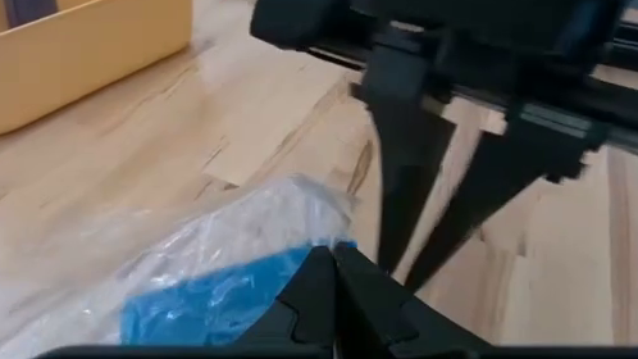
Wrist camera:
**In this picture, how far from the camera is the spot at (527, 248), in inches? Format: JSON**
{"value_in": 10.1}

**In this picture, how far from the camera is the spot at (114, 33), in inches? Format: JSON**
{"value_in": 13.1}

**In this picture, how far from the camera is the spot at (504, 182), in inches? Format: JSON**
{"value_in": 5.5}

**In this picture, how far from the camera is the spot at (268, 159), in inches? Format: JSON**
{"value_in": 11.9}

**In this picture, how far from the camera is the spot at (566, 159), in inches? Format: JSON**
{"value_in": 5.1}

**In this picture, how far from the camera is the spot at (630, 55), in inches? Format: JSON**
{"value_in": 16.7}

